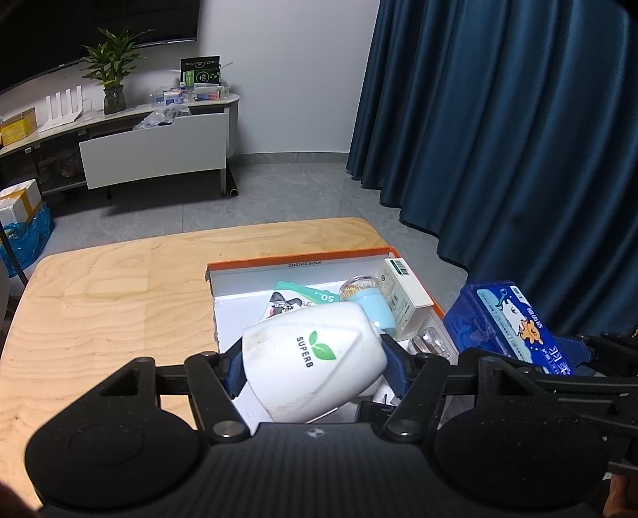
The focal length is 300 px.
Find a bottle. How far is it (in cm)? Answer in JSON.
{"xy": [314, 359], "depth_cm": 11.4}
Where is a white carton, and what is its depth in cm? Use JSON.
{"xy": [403, 293], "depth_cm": 29.3}
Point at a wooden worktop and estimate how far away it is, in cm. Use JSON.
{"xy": [103, 294], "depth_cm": 30.0}
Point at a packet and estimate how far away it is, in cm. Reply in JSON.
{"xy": [303, 296], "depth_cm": 30.1}
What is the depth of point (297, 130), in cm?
152.6
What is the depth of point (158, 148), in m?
0.920
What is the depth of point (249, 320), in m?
0.305
